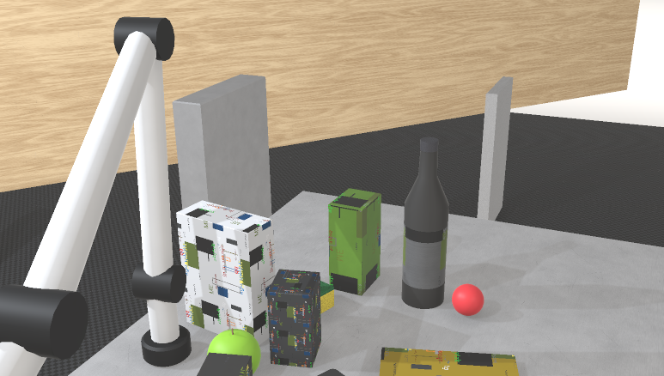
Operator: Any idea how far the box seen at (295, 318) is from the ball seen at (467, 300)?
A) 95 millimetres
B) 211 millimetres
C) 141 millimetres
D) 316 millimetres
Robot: D
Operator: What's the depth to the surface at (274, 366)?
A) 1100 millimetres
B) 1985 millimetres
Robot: A
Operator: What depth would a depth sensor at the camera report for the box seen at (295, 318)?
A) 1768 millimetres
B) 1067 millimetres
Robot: B
